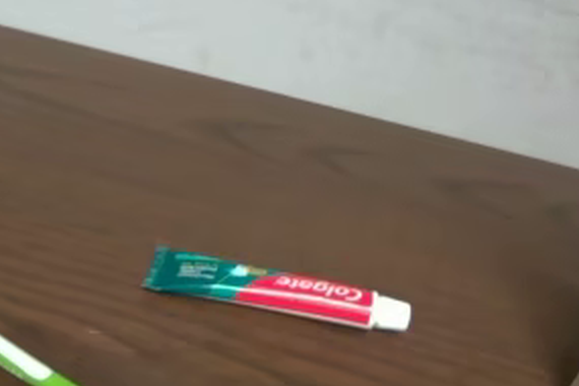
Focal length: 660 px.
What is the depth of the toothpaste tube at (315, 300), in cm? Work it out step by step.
Real span: about 14.6 cm
Opposite edges: (151, 267), (408, 319)
Span in pixels = sqrt((408 - 151)^2 + (319 - 267)^2) = 262 px
Distance from the camera = focal length * real span / span in pixels = 660 * 14.6 / 262 = 36.8 cm
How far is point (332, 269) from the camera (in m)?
0.42
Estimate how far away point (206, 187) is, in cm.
45.8
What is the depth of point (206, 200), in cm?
44.6
